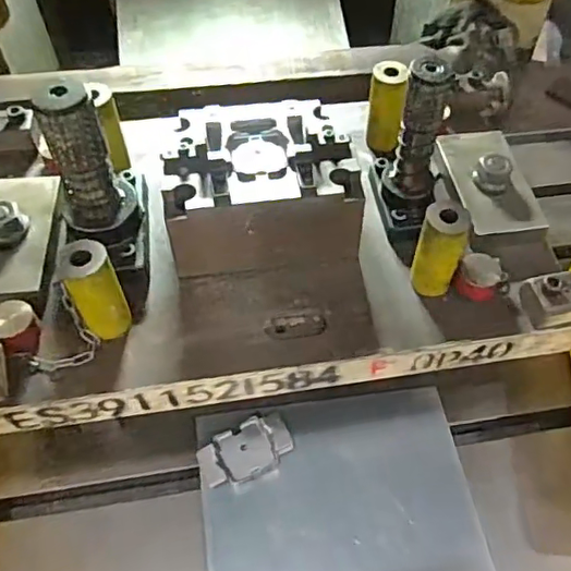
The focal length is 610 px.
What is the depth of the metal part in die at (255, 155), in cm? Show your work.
Edge pixels: (230, 157), (287, 157)
Actual size ≈ 5.3 cm
Apparent size = 287 - 230 = 57 px
Distance from the camera = focal length × actual size / apparent size = 610 × 5.3 / 57 = 56.7 cm
